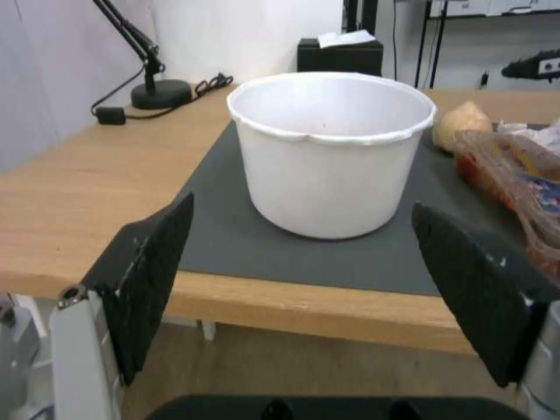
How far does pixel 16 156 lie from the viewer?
0.91 metres

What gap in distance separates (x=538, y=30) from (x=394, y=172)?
3.28 m

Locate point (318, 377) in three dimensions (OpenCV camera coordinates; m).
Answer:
(0.139, 0.454, 1.025)

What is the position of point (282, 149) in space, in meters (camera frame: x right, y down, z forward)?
(0.002, -0.040, 0.245)

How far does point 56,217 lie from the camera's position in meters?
0.34

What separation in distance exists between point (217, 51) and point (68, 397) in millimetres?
904

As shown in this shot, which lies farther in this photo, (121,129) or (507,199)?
(121,129)

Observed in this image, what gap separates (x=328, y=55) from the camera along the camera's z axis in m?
0.63

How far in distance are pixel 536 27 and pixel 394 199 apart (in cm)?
324.2

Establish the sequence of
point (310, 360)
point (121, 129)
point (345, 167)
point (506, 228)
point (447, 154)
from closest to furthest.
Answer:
point (345, 167)
point (506, 228)
point (447, 154)
point (121, 129)
point (310, 360)

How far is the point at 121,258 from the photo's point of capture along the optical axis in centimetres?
8.3

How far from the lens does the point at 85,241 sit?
0.30 meters

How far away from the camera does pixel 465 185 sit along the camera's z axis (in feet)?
1.19

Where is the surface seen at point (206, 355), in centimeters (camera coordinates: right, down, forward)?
(-28.8, 42.3, 110.0)

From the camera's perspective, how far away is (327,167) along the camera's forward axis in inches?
9.50

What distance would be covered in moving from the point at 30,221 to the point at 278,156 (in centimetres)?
30.7

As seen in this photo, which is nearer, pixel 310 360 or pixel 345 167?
pixel 345 167

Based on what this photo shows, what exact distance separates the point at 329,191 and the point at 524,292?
0.19 m

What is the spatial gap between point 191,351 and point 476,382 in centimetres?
106.0

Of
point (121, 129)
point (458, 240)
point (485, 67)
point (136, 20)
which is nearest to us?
point (458, 240)

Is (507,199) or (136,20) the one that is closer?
(507,199)

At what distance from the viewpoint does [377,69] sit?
0.64m

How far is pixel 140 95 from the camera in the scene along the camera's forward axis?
64.1cm
